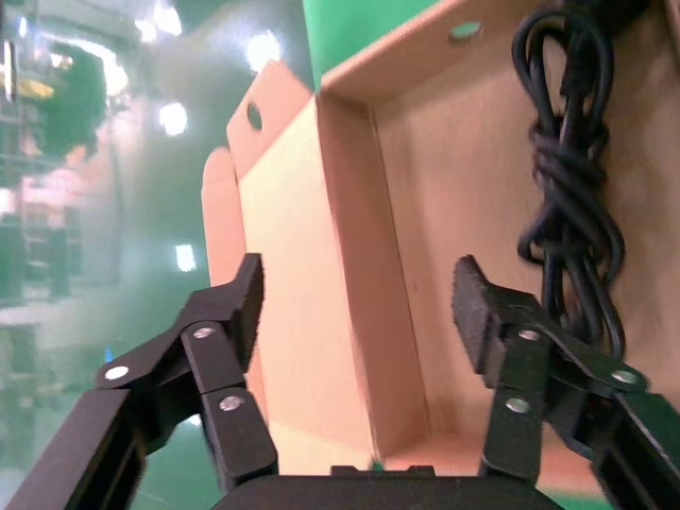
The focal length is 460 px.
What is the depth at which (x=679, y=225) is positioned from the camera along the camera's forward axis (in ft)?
0.723

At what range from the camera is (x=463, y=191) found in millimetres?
289

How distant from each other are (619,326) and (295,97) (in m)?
0.257

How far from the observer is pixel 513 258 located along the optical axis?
269 millimetres

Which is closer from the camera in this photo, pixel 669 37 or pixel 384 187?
pixel 669 37

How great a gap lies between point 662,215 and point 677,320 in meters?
0.051

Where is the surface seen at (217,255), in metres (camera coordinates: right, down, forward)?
(-0.122, 0.001, 0.458)

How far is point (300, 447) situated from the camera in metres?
0.363

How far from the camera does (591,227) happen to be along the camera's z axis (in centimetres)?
22.3

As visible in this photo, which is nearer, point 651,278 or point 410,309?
point 651,278

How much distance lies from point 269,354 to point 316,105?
211 mm

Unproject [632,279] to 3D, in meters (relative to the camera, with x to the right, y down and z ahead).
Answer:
(0.146, 0.013, 0.232)

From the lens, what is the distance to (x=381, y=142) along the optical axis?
327 mm

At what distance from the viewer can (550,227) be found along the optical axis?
0.772 feet

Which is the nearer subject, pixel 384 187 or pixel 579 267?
pixel 579 267

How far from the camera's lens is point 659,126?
22.6 centimetres

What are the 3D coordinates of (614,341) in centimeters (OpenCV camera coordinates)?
(13.3, 4.2, 22.4)

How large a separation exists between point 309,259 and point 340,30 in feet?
0.592

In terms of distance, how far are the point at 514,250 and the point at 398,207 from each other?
0.277 ft

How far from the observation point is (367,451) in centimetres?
29.3

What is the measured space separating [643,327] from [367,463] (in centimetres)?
17.7
